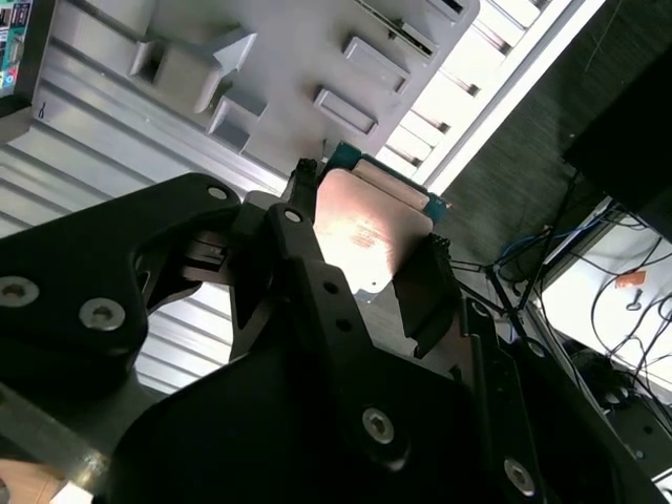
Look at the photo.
### Quick check: how far is point (270, 127) from point (412, 104)? (in millimetres) A rough figure will do. Number only.
127

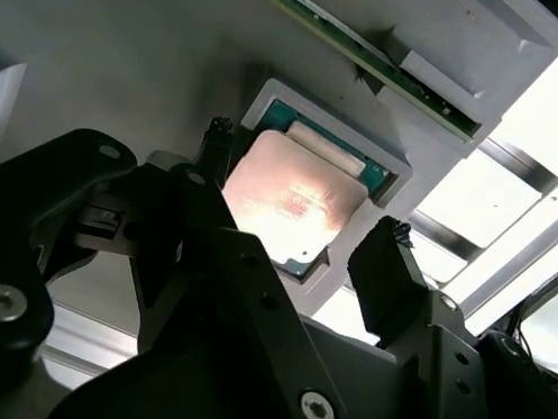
### Quick check: how far is point (521, 235) from point (166, 142)? (in millimetres) A rough figure will do. Number only.
147

